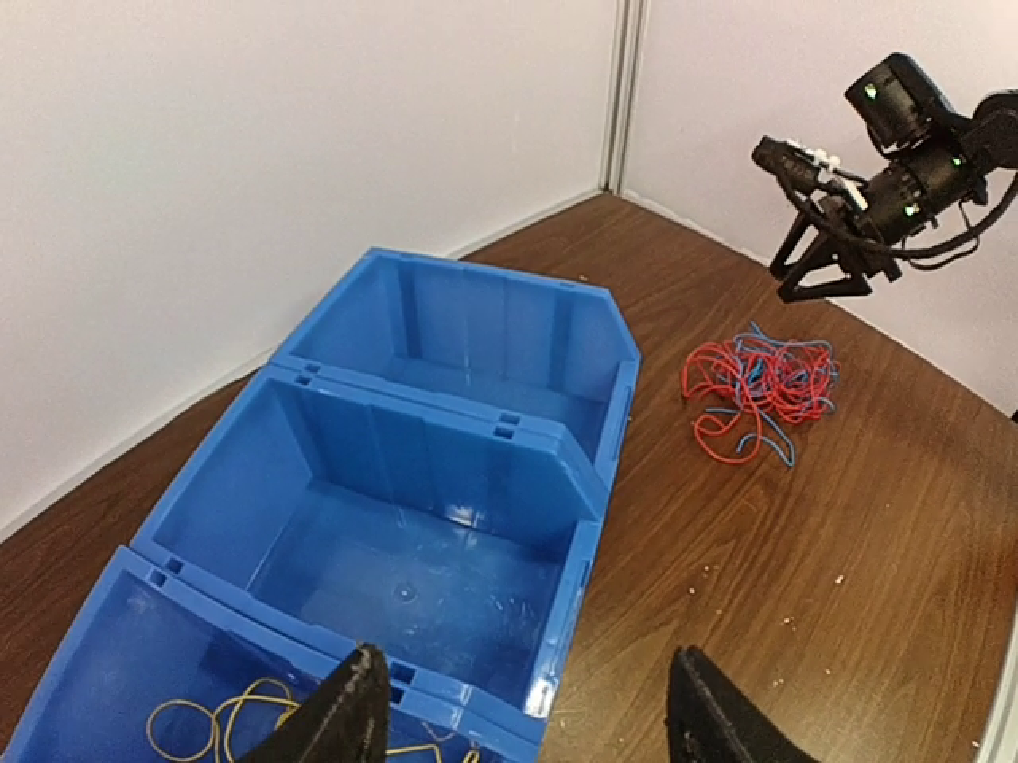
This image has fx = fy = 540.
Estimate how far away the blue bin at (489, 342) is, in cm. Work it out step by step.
Physical size: about 24.1 cm
Opposite edges: (335, 288), (630, 396)
Size in the image = sqrt((630 - 335)^2 + (396 - 288)^2) = 314 px
Distance from the camera = focal length * physical size / size in the image = 540 * 24.1 / 314 = 41.4 cm
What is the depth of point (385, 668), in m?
0.09
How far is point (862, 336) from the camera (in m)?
0.56
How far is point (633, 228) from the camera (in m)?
0.70
